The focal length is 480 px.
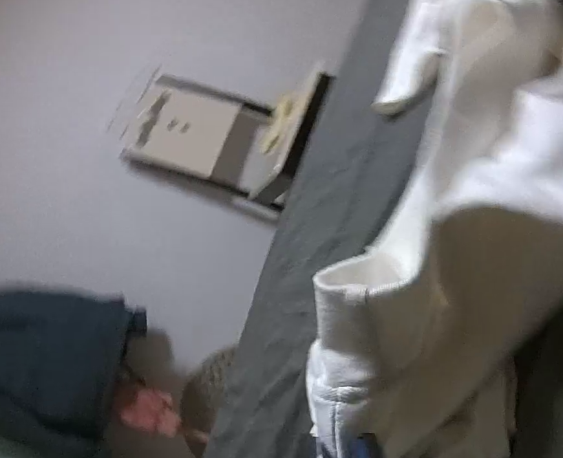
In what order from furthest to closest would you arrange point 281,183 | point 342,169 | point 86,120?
point 86,120 → point 281,183 → point 342,169

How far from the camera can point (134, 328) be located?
1.439 metres

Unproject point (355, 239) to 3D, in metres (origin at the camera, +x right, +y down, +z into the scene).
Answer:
(0.061, 0.008, 0.399)

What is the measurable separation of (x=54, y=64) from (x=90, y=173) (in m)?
0.525

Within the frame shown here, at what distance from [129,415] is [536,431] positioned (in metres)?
1.363

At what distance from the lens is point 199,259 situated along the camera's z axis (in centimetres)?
178.6

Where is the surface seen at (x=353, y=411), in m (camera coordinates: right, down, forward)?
(0.019, 0.049, 0.124)

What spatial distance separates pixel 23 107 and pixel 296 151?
1169 mm

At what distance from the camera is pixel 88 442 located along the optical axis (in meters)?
1.180

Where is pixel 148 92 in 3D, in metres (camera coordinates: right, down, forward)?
(-0.521, -0.547, 1.802)

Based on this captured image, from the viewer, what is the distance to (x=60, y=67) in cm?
177.5

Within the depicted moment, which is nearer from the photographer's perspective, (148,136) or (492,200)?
(492,200)

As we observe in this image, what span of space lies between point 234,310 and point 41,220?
0.828m

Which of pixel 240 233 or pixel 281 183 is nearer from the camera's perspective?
pixel 281 183

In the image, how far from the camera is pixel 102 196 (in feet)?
5.705

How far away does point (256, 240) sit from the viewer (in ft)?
6.043

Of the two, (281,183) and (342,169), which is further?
(281,183)

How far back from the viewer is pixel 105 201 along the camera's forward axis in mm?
1738

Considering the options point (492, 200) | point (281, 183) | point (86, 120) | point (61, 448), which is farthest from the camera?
point (86, 120)

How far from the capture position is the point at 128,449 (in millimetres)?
1460

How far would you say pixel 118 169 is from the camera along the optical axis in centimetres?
176.7

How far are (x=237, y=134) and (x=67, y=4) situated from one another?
3.305ft

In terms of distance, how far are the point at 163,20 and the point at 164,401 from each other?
4.958 feet
